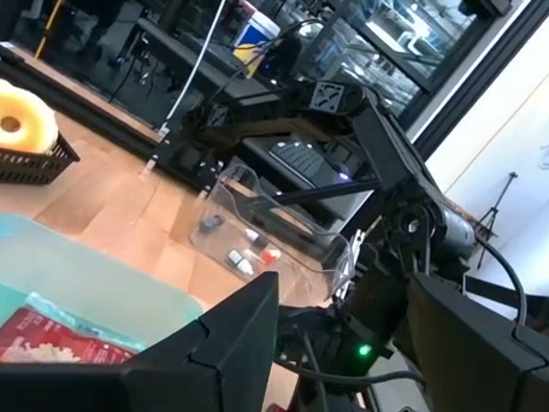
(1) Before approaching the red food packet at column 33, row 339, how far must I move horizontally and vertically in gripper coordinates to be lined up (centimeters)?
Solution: It's 22.4cm to the left and 13.4cm down in the gripper's frame.
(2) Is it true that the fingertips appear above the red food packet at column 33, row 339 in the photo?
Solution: Yes.
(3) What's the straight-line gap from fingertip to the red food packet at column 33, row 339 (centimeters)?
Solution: My estimate: 30.3cm.
